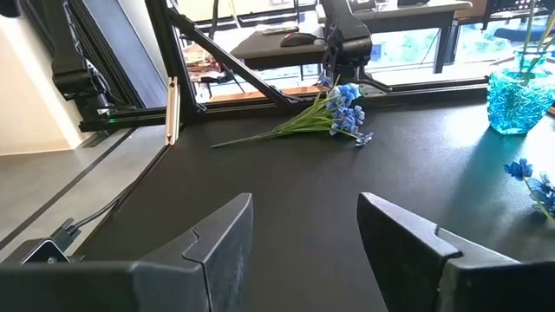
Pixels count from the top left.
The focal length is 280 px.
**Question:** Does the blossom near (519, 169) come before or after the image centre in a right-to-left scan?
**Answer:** Before.

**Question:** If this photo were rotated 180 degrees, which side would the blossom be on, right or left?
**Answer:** Left.

